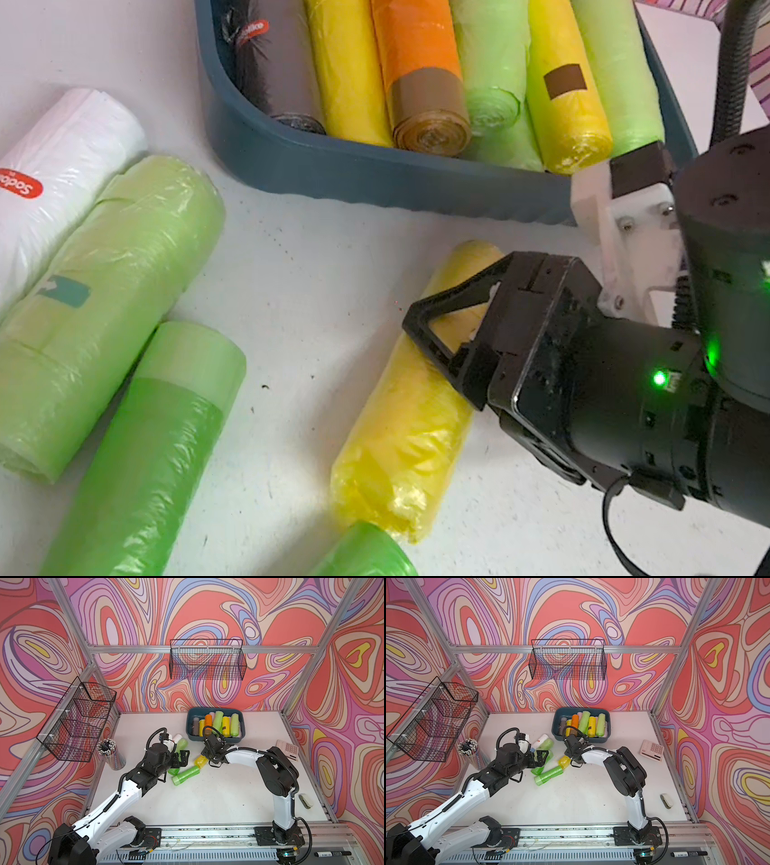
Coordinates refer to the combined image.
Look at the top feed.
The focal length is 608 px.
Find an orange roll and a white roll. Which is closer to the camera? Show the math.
Orange roll: at (407, 0), depth ~ 36.0 cm
White roll: at (29, 195), depth ~ 25.3 cm
Comparison: 25.3 < 36.0
Closer: white roll
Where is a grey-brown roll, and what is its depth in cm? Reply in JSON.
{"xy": [271, 37], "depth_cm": 35.4}
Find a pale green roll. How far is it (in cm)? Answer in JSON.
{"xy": [93, 309], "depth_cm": 23.7}
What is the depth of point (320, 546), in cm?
28.2
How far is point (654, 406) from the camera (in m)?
0.22
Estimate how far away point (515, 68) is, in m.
0.37
